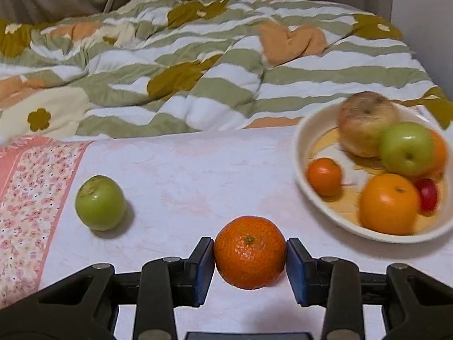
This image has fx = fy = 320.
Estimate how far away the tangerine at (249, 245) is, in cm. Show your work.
Physical size ≈ 3.1 cm
Edges: (249, 216), (249, 289)
Apparent size = 289 - 216 = 73 px
Distance from the camera = focal length * physical size / apparent size = 320 * 3.1 / 73 = 13.6 cm
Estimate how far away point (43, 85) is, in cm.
80.4
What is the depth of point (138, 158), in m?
0.362
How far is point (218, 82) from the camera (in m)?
0.693
